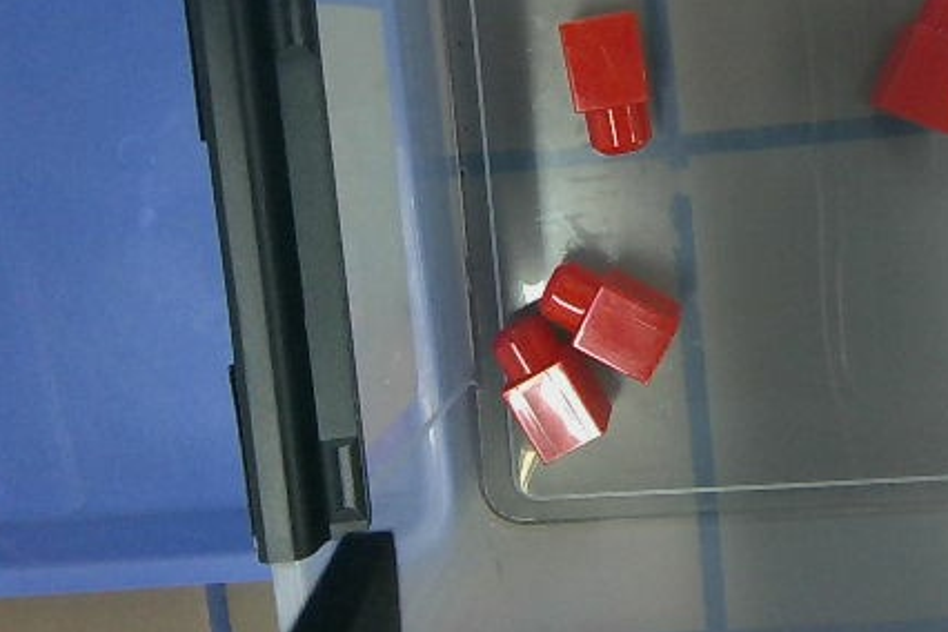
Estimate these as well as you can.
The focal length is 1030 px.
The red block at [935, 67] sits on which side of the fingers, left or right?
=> Right
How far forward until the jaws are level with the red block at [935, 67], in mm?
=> 253 mm
